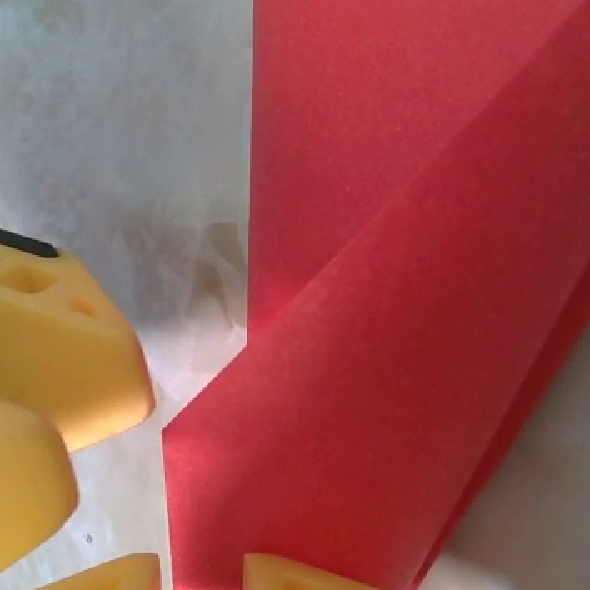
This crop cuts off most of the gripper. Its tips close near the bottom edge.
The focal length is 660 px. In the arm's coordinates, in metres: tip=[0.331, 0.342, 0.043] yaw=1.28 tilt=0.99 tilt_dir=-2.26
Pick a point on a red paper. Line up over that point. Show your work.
Red paper: at (487, 104)
Spot straight below the gripper: (253, 567)
Error right in the picture ~ 0.027 m
Error up in the picture ~ 0.063 m
Picture right, in the arm's axes = (cos(yaw), sin(yaw)) = (cos(1.28), sin(1.28)) = (0.287, 0.958)
Picture up, in the arm's axes = (-sin(yaw), cos(yaw)) = (-0.958, 0.287)
Move = error right * picture right + error up * picture up = 0.027 * (0.287, 0.958) + 0.063 * (-0.958, 0.287) = (-0.053, 0.044) m
New position = tip + move = (0.331, 0.342) + (-0.053, 0.044) = (0.278, 0.386) m
Distance to move = sqrt((-0.053)**2 + 0.044**2) = 0.069 m
Lined up to begin with (within 0.02 m)? 0.069 >= 0.02, so no
